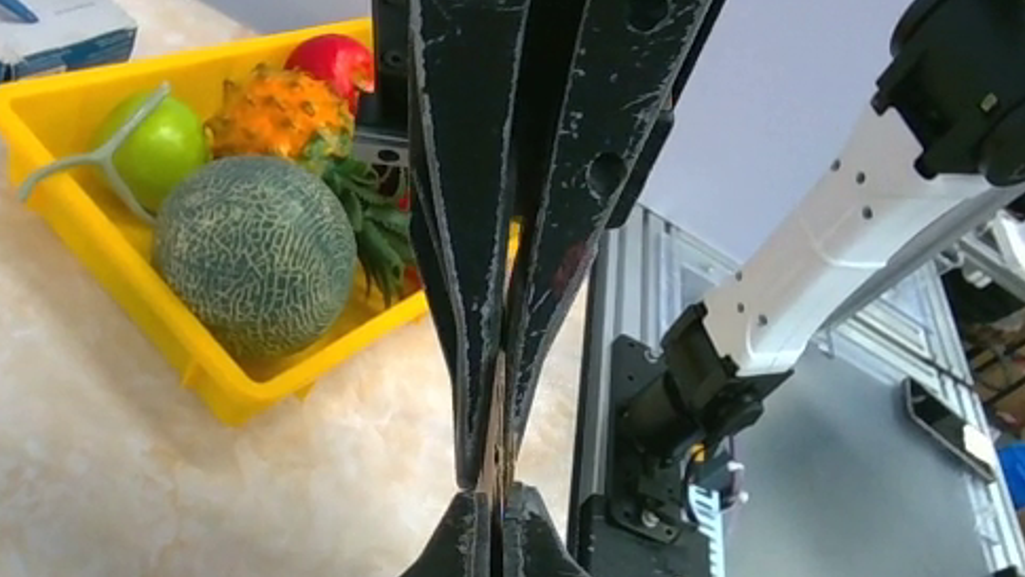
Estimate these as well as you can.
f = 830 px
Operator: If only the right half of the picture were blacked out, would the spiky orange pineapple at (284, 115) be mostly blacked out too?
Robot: no
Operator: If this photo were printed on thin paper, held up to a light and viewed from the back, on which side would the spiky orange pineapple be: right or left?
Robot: right
